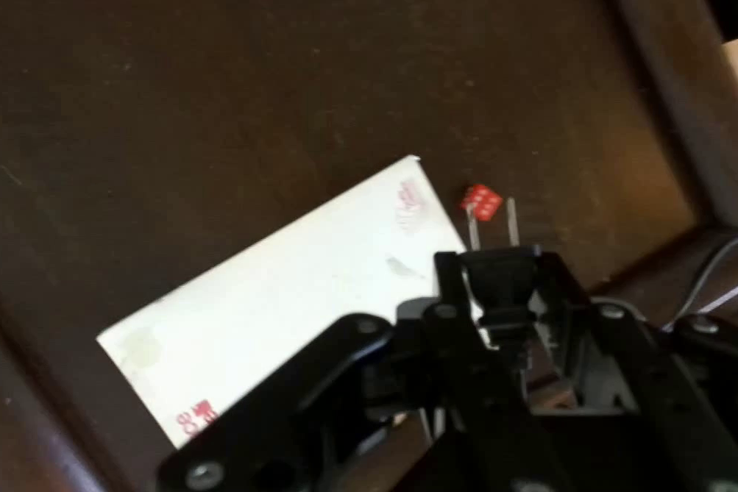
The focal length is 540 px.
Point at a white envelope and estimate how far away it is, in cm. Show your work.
Pixel: (302, 279)
Edge pixels: (136, 392), (443, 209)
Size in pixels = sqrt((443 - 136)^2 + (392 - 209)^2) = 357 px
True size: about 18.9 cm
Depth = focal length * true size / size in pixels = 540 * 18.9 / 357 = 28.6 cm
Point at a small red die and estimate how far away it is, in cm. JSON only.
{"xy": [483, 201], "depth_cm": 28.7}
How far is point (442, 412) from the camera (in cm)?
10.6
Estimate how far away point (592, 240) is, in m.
0.31
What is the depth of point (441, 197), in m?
0.30
